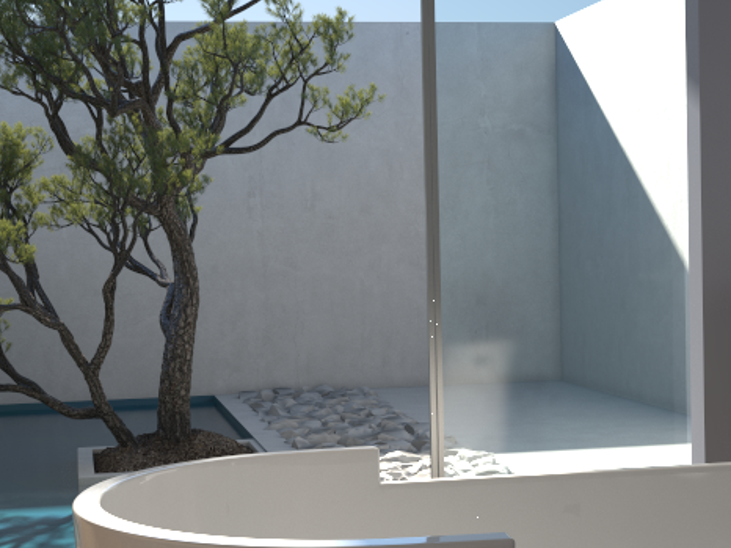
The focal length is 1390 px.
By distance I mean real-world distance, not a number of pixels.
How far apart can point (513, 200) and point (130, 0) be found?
287cm

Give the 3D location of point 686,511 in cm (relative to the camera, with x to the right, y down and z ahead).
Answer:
(67, 49, 290)

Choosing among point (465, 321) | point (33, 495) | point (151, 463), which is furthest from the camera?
point (151, 463)

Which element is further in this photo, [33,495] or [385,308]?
[385,308]

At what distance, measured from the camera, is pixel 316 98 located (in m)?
6.48

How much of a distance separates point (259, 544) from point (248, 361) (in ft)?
27.6

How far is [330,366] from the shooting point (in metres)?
10.4

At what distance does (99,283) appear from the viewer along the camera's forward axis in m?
10.1

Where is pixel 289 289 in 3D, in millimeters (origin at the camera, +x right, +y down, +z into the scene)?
(-571, 118, 10351)

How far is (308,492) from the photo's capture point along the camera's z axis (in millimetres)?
2734

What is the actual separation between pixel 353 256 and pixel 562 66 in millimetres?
5924

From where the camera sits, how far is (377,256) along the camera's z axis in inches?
413

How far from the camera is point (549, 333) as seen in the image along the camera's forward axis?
4.61 m

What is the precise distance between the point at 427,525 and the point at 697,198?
2197 mm

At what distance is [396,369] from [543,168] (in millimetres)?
6050

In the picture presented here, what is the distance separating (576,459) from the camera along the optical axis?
4637mm

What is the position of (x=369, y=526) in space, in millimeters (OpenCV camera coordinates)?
(7, 504, 2761)

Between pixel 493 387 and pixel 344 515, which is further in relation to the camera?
pixel 493 387

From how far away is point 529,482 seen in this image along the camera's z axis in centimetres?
284

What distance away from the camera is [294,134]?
1033 cm

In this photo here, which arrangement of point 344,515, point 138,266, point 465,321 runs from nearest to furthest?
1. point 344,515
2. point 465,321
3. point 138,266

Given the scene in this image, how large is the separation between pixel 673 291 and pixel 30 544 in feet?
8.84

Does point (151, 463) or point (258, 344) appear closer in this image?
point (151, 463)
